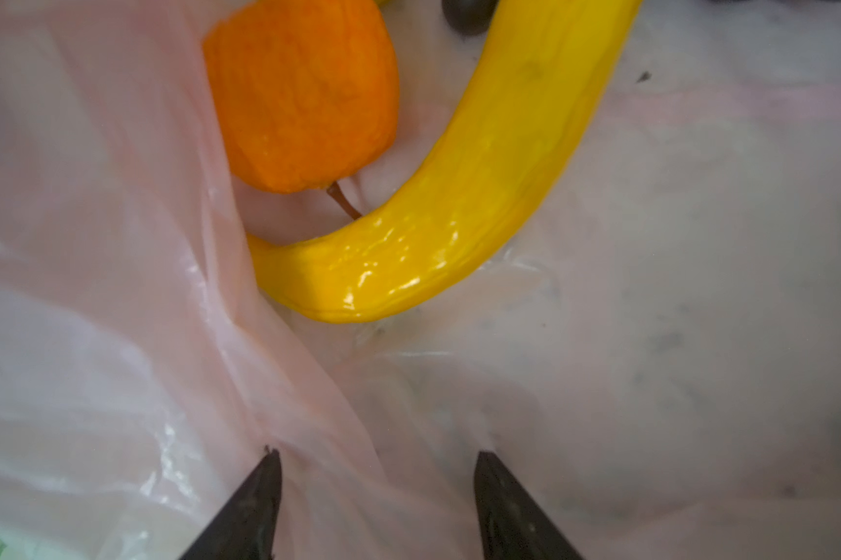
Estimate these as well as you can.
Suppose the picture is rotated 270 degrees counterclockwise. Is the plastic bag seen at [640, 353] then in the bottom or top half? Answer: bottom
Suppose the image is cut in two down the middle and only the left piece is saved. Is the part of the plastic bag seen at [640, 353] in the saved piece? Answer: no
